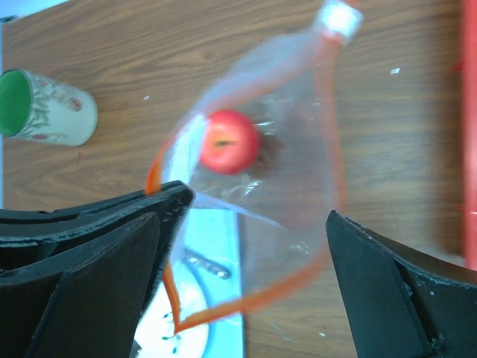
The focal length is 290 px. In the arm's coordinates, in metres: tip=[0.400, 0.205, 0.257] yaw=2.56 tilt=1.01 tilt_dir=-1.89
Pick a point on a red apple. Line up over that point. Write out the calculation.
Red apple: at (231, 147)
Going straight down, the gripper lands at: (316, 211)
Offset right in the picture ≈ -0.085 m
Offset up in the picture ≈ 0.075 m
Picture right, in the arm's axes = (cos(yaw), sin(yaw)) = (cos(2.56), sin(2.56)) = (-0.836, 0.549)
Picture up, in the arm's axes = (-sin(yaw), cos(yaw)) = (-0.549, -0.836)
Move = offset right * picture right + offset up * picture up = -0.085 * (-0.836, 0.549) + 0.075 * (-0.549, -0.836) = (0.030, -0.109) m
New position = tip + move = (0.400, 0.205) + (0.030, -0.109) = (0.430, 0.096) m
Distance to move = sqrt(0.030^2 + (-0.109)^2) = 0.113 m
Lined up to begin with (within 0.02 m)? 0.113 >= 0.02, so no
